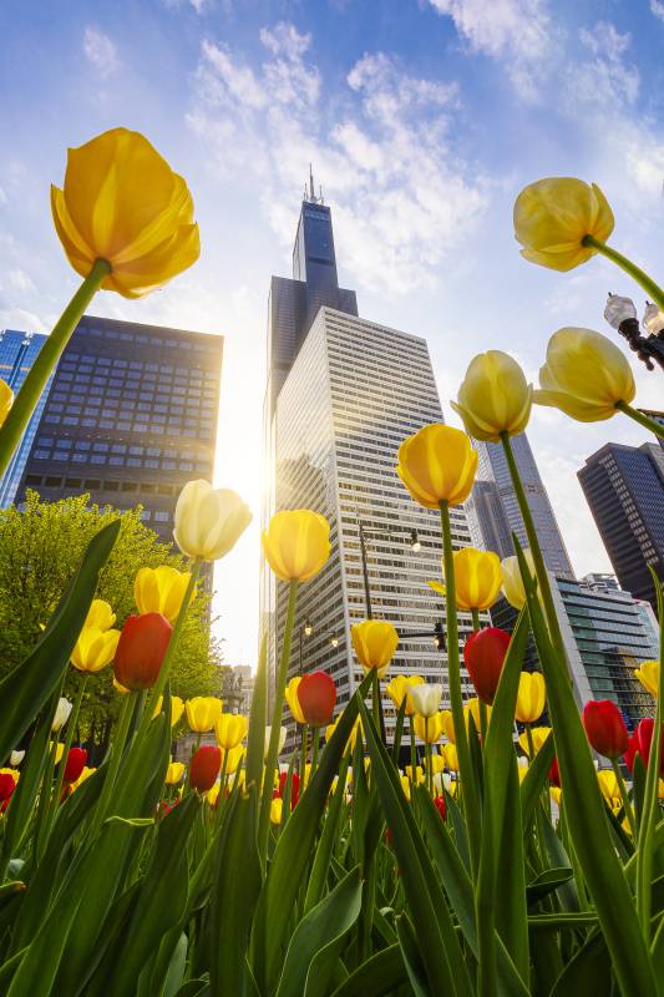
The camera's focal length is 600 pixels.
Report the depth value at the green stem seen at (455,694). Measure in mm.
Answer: That's 446mm.
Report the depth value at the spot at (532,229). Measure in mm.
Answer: That's 498mm.
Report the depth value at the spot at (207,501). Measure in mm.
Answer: That's 555mm.
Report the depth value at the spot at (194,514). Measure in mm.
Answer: That's 551mm.
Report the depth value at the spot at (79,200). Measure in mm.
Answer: That's 438mm.
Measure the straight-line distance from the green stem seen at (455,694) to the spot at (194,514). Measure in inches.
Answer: Around 10.9in.
